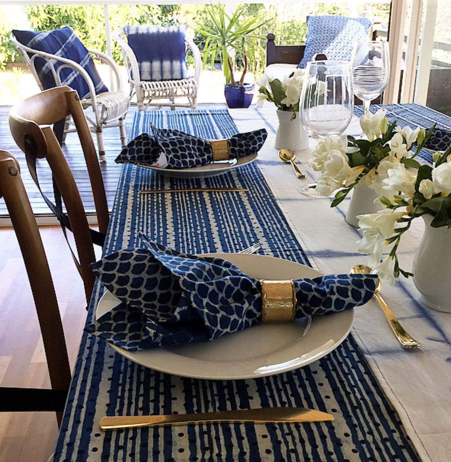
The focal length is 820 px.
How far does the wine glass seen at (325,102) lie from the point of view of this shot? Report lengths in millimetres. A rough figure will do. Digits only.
1274

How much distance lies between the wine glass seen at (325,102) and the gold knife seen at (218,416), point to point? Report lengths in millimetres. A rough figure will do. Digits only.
641

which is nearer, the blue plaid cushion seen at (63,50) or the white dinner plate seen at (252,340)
white dinner plate

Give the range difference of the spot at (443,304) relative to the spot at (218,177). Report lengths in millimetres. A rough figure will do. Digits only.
-491

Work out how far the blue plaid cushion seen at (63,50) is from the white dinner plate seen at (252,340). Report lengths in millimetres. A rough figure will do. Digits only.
3328

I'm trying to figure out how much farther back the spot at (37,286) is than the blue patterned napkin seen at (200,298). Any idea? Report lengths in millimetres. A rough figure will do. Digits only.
288

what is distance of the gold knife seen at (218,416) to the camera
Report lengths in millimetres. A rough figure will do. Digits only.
781

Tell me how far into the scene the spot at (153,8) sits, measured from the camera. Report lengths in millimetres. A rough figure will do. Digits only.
4953

